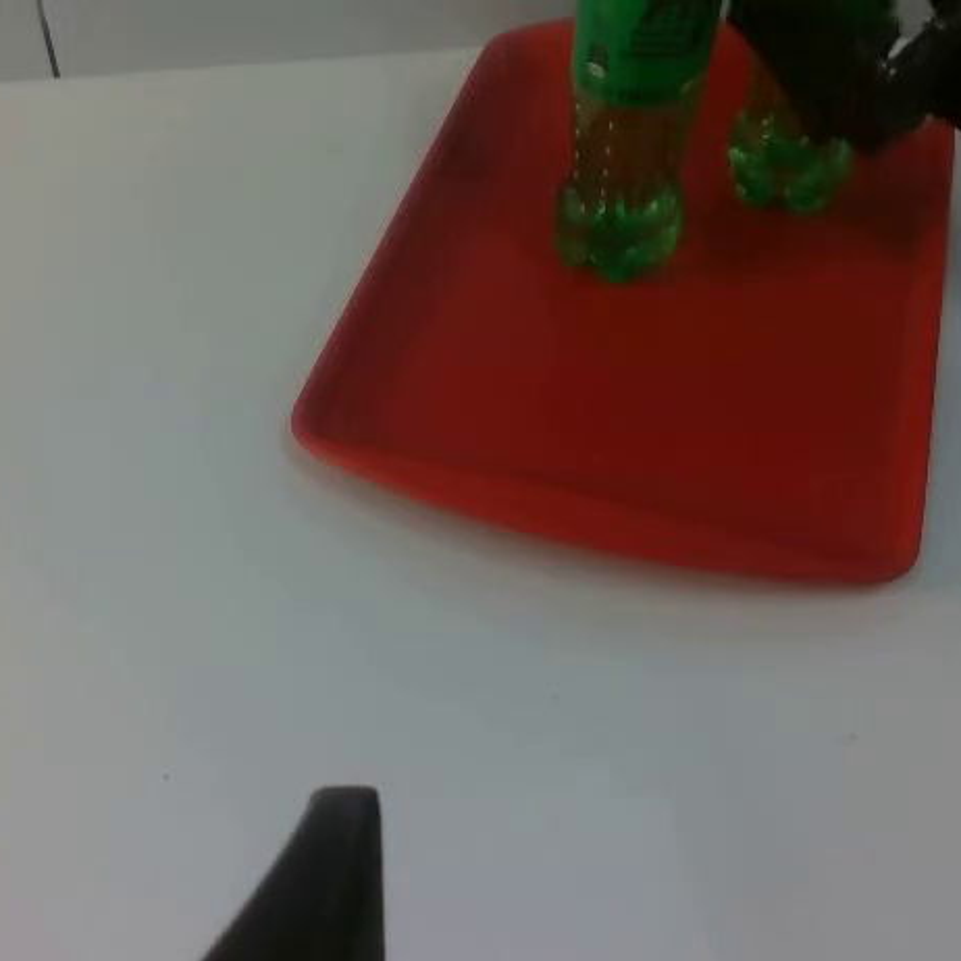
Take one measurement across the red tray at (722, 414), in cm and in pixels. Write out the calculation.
Physical size ~ 25.5 cm
Opposite edges: (384, 241), (937, 340)
Apparent size = sqrt((937 - 384)**2 + (340 - 241)**2) = 562 px
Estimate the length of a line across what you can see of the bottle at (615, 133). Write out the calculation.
Physical size ~ 5.0 cm
Opposite edges: (572, 129), (686, 142)
Apparent size = sqrt((686 - 572)**2 + (142 - 129)**2) = 115 px
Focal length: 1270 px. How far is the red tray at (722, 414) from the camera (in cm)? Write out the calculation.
Distance from the camera = focal length * physical size / apparent size = 1270 * 25.5 / 562 = 57.6 cm
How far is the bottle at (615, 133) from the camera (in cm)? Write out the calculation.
Distance from the camera = focal length * physical size / apparent size = 1270 * 5.0 / 115 = 55.2 cm
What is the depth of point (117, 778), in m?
0.442
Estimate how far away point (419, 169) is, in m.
0.643
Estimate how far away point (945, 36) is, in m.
0.506
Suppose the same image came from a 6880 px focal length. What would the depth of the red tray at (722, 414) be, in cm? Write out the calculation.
Distance from the camera = focal length * physical size / apparent size = 6880 * 25.5 / 562 = 312.2 cm
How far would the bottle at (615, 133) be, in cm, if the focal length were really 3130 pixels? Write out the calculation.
Distance from the camera = focal length * physical size / apparent size = 3130 * 5.0 / 115 = 136.1 cm
